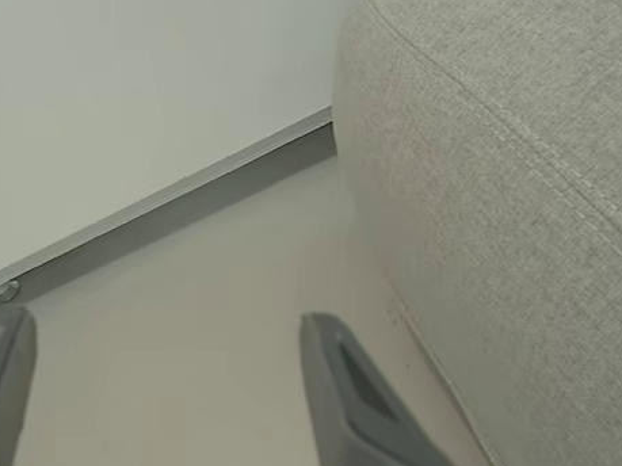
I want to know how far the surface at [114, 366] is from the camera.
0.717 m.

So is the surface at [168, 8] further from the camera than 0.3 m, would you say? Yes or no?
Yes.

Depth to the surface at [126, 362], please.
0.718 m.

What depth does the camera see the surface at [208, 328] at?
0.717 m.

